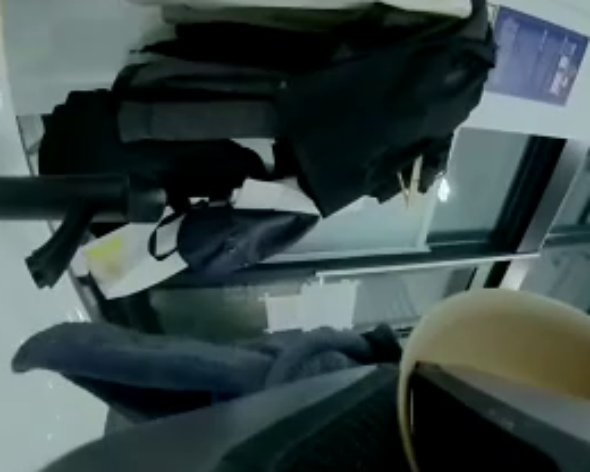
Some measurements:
nearest to cam (the surface at [366, 91]|the tan bowl at [543, 361]): tan bowl at [543, 361]
the surface at [586, 85] depth (from camera) (cm): 96.5
the surface at [144, 296] depth estimate (cm): 198.8
closer: the surface at [155, 137] or the surface at [420, 262]: surface at [155, 137]
camera depth of the surface at [137, 10] (cm): 82.7
